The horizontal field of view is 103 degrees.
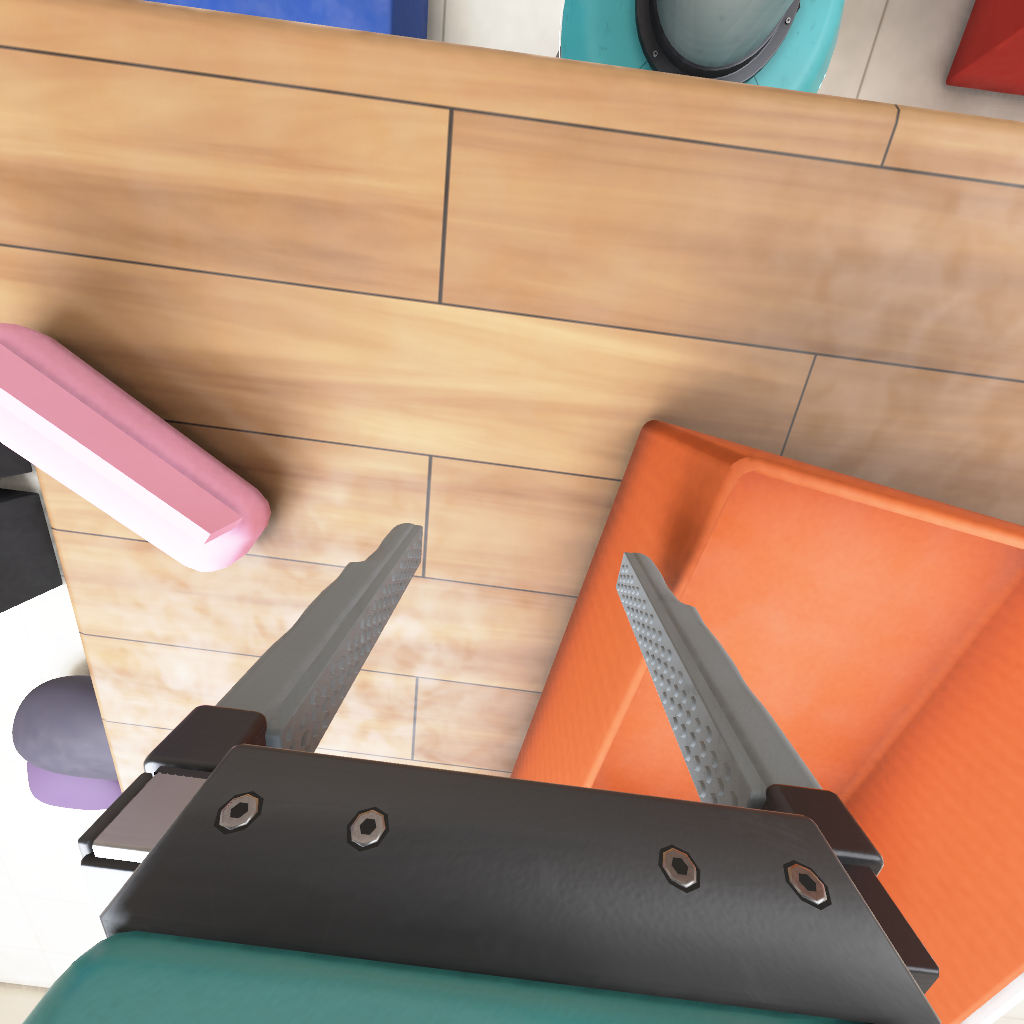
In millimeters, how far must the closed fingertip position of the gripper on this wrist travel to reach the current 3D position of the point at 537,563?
124

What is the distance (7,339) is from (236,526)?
15.1 centimetres

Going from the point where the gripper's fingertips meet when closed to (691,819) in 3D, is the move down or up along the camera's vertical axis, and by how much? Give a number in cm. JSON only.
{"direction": "down", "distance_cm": 2.2}

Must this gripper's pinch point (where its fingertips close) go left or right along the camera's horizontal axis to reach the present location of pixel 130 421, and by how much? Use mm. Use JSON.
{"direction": "left", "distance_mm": 222}

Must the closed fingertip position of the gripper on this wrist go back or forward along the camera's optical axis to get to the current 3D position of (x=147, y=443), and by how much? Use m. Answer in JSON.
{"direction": "forward", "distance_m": 0.065}

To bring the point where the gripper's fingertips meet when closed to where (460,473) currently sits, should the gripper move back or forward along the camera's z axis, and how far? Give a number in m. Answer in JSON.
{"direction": "forward", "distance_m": 0.103}

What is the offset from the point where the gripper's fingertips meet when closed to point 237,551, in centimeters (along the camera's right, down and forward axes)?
(-17.6, 0.6, 8.9)

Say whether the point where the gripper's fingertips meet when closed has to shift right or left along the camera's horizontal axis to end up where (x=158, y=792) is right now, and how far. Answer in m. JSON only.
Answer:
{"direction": "left", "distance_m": 0.053}

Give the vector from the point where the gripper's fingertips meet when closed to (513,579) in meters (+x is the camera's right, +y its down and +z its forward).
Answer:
(-0.003, 0.030, 0.127)

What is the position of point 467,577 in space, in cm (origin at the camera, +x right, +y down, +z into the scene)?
(-3.2, 4.7, 29.5)

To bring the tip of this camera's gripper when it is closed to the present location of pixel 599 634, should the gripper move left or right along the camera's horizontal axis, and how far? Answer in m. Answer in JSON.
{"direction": "right", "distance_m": 0.045}

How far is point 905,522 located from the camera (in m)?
0.265

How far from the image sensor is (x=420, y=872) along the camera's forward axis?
0.146ft

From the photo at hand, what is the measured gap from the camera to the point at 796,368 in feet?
0.793

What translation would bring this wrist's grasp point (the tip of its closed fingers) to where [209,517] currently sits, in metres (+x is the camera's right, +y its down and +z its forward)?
(-0.163, -0.015, 0.048)

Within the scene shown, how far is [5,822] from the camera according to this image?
1647 millimetres

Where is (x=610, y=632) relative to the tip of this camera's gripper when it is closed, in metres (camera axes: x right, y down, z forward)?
(0.047, 0.044, 0.045)

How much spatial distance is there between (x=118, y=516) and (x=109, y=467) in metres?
0.055

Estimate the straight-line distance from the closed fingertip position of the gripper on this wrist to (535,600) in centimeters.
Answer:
14.1

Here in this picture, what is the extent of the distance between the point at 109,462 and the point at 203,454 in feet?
0.189
